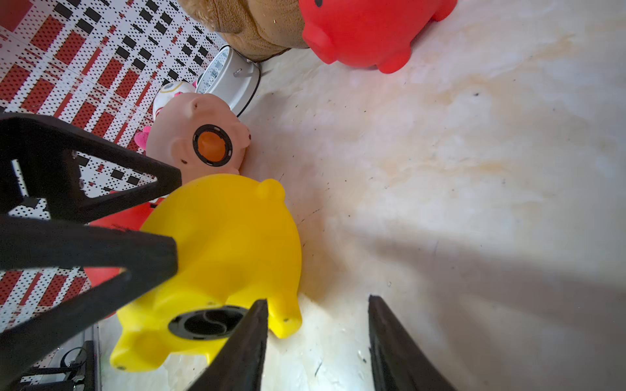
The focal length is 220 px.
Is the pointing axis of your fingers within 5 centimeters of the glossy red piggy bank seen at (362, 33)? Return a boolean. False
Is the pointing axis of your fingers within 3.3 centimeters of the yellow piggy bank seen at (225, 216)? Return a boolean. False
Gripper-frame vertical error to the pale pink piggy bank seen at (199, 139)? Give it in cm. Up 3.0 centimeters
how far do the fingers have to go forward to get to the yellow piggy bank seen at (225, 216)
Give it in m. 0.034 meters
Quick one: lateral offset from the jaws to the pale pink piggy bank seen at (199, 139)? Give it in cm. Left 12.7 centimeters
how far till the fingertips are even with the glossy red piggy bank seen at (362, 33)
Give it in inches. 4.8 inches
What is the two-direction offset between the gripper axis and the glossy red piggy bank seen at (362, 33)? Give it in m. Right 0.032 meters / up 0.112 meters
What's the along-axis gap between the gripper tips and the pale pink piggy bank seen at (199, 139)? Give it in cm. 17.1 centimeters
